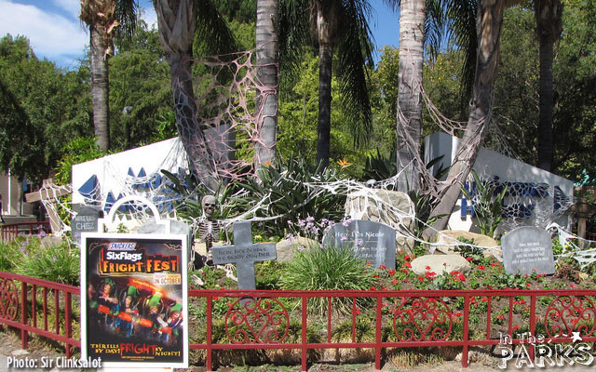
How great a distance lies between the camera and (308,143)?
20219mm

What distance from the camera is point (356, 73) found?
14039 mm

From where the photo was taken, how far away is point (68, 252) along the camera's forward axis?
797cm

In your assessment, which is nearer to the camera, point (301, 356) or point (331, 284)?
point (301, 356)

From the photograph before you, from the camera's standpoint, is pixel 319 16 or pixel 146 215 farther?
pixel 319 16

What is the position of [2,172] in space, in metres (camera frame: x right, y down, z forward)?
(-15.61, -0.71, 27.23)

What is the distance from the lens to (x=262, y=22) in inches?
388

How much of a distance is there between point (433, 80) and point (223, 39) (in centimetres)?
1047

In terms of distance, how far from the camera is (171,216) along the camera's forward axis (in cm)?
959

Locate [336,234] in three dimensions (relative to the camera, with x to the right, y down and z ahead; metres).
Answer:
(0.56, 0.71, 7.54)

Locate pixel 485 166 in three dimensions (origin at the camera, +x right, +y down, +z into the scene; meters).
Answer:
(4.33, -0.46, 11.91)

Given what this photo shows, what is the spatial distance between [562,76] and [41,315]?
16.4 metres

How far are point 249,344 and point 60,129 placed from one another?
21818 millimetres

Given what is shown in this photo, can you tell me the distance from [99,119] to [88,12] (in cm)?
276

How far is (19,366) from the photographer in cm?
513

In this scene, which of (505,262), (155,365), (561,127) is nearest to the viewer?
(155,365)

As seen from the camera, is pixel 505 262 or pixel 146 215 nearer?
pixel 505 262

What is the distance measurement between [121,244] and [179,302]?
26.1 inches

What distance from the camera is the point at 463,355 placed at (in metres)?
5.21

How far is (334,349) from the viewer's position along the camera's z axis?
5320 millimetres

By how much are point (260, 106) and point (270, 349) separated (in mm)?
5936

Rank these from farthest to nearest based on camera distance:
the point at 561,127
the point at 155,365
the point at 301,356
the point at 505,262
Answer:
the point at 561,127 → the point at 505,262 → the point at 301,356 → the point at 155,365

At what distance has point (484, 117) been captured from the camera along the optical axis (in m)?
9.80
